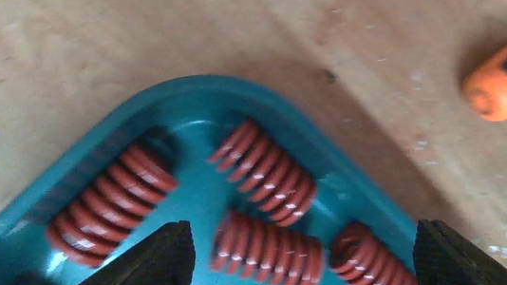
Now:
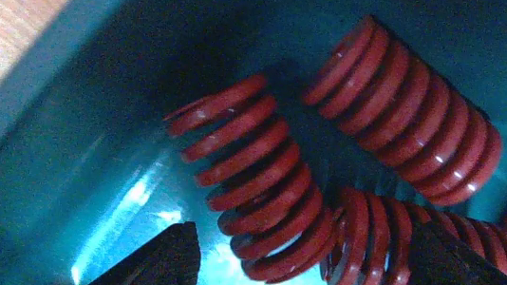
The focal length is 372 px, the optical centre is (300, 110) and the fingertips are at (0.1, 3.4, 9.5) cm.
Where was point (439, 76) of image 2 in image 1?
[286, 151]
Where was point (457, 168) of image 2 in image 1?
[289, 203]
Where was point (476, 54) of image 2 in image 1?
[297, 144]
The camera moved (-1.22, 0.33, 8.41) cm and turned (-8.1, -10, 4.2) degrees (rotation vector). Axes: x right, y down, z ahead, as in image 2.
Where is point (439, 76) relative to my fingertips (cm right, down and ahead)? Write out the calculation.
Same point in image 1: (286, 151)
Lens distortion: small
Corrected for the turn = (286, 151) rotated by (8.1, 10, -4.2) degrees = (352, 97)
Parallax in x = 352 - 439 = -87 px
Pixels from centre = 352 - 300 = 52 px
Depth = (focal length · move right - pixels from centre · move ahead) / parallax = (372 · (-1.22) - 52 · 8.41) / (-87) = (-453.84 - 437.32) / (-87) = -891.16 / (-87) = 10.2 cm
Right of the camera = (x - centre x) · depth / focal length = (439 - 300) · 10.2 / 372 = 3.8 cm
Down from the camera = (y - centre y) · depth / focal length = (76 - 110) · 10.2 / 372 = -0.9 cm
From the fingertips = (right, down, depth) - fingertips = (3.8, -0.9, 10.2) - (0.1, 3.4, 9.5) = (3.7, -4.3, 0.7) cm
Between the fingers? no
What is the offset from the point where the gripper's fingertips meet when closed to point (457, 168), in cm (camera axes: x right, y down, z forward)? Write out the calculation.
Same point in image 1: (289, 203)
Lens distortion: small
Corrected for the turn = (289, 203) rotated by (8.1, 10, -4.2) degrees = (359, 148)
Parallax in x = 359 - 457 = -98 px
Pixels from centre = 359 - 300 = 59 px
Depth = (focal length · move right - pixels from centre · move ahead) / parallax = (372 · (-1.22) - 59 · 8.41) / (-98) = (-453.84 - 496.19) / (-98) = -950.03 / (-98) = 9.7 cm
Right of the camera = (x - centre x) · depth / focal length = (457 - 300) · 9.7 / 372 = 4.1 cm
Down from the camera = (y - centre y) · depth / focal length = (168 - 110) · 9.7 / 372 = 1.5 cm
From the fingertips = (right, down, depth) - fingertips = (4.1, 1.5, 9.7) - (0.1, 3.4, 9.5) = (4.0, -1.9, 0.2) cm
Between the fingers? maybe
